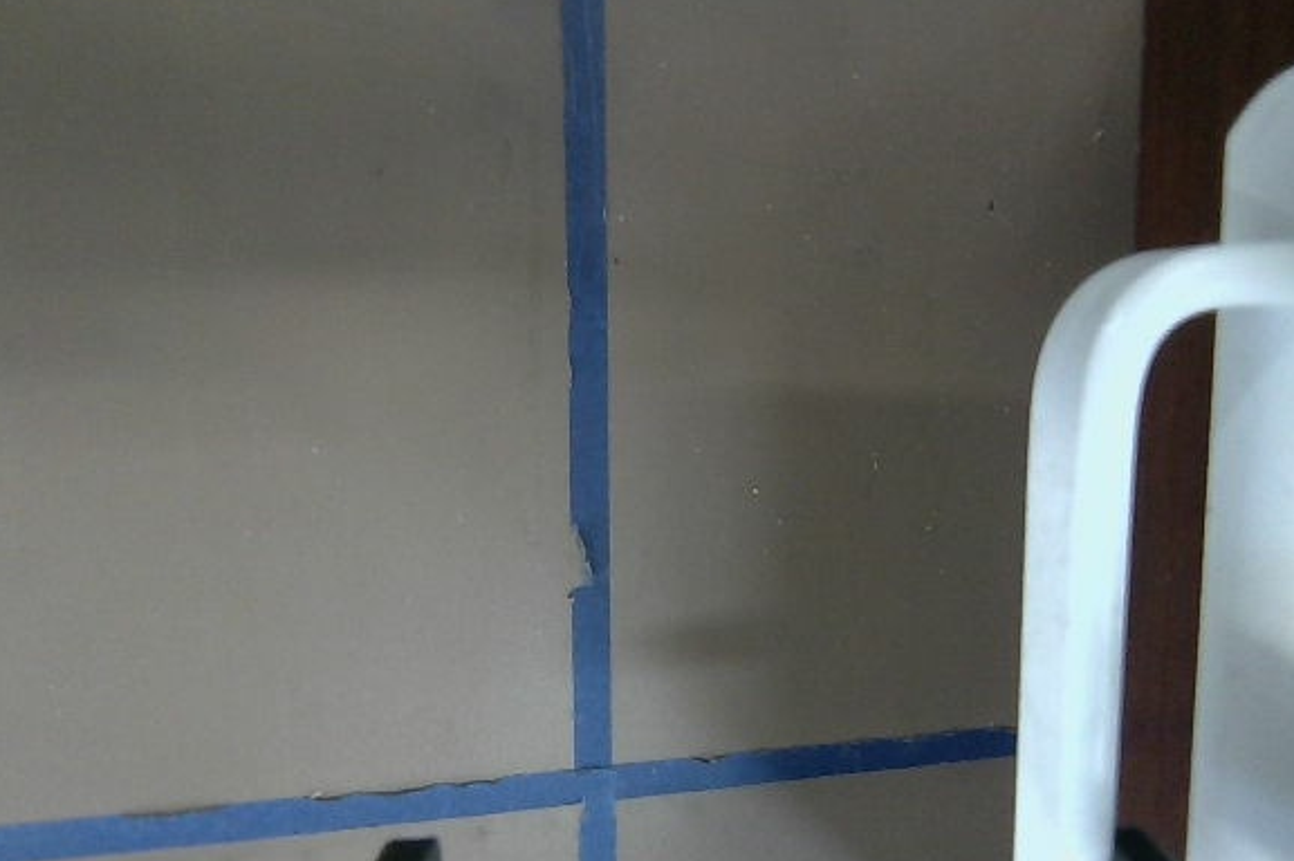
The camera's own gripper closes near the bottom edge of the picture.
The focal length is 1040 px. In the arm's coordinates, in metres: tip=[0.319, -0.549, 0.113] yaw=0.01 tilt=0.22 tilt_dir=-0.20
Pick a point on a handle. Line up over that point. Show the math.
Handle: at (1073, 610)
Where the gripper would land: (626, 639)
Error right in the image ≈ 0.045 m
Error up in the image ≈ 0.040 m
Image right, in the arm's axes = (cos(yaw), sin(yaw)) = (cos(0.01), sin(0.01)) = (1.000, 0.010)
Image up, in the arm's axes = (-sin(yaw), cos(yaw)) = (-0.010, 1.000)
Move = error right · image right + error up · image up = 0.045 · (1.000, 0.010) + 0.040 · (-0.010, 1.000) = (0.045, 0.040) m
Goal = tip + move = (0.319, -0.549) + (0.045, 0.040) = (0.364, -0.509) m
Length of the move = √(0.045² + 0.040²) = 0.060 m
Lined up before the move (within 0.02 m)? 0.060 ≥ 0.02, so no
